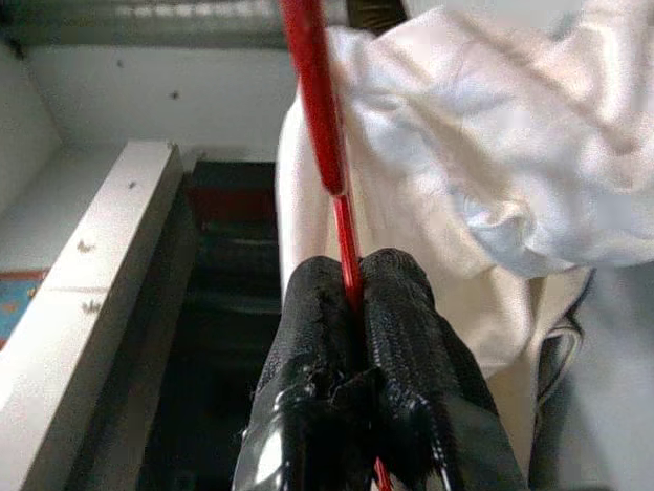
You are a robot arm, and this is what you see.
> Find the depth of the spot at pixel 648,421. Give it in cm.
About 17.5 centimeters.
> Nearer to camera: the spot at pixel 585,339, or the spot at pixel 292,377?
It looks like the spot at pixel 292,377 is nearer.
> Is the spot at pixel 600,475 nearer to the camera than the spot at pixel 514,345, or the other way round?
That's the spot at pixel 600,475.
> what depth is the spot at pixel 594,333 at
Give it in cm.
Close to 21.1 centimeters.
